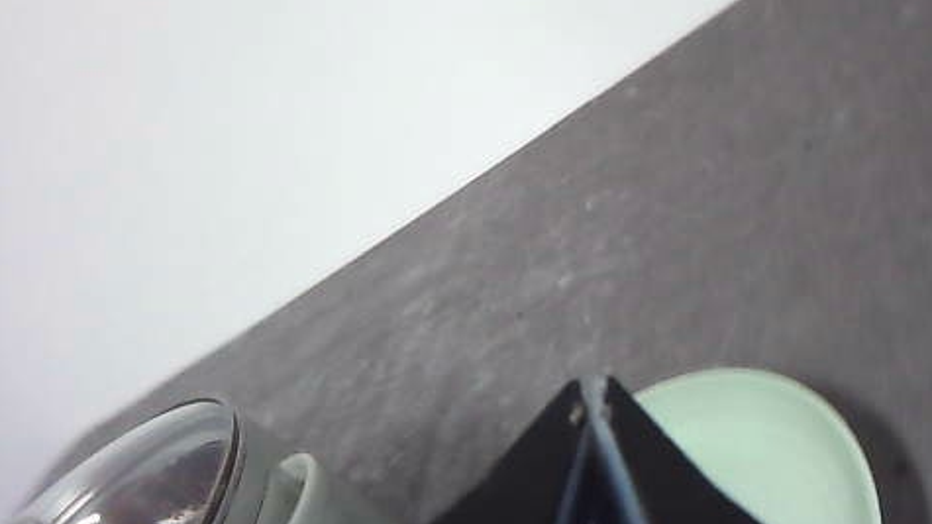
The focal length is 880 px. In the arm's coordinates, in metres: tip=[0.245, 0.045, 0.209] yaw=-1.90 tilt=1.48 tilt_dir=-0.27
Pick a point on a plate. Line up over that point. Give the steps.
Plate: pixel (774, 460)
Spot straight below the gripper: below the image
Error right in the image ≈ -0.026 m
Error up in the image ≈ 0.172 m
Image right, in the arm's axes = (cos(yaw), sin(yaw)) = (cos(-1.90), sin(-1.90)) = (-0.323, -0.946)
Image up, in the arm's axes = (-sin(yaw), cos(yaw)) = (0.946, -0.323)
Move = error right × image right + error up × image up = -0.026 × (-0.323, -0.946) + 0.172 × (0.946, -0.323) = (0.171, -0.031) m
Goal = tip + move = (0.245, 0.045) + (0.171, -0.031) = (0.416, 0.014) m
Length of the move = √(0.171² + (-0.031)²) = 0.174 m
Lined up to begin with (within 0.02 m)? 0.174 ≥ 0.02, so no
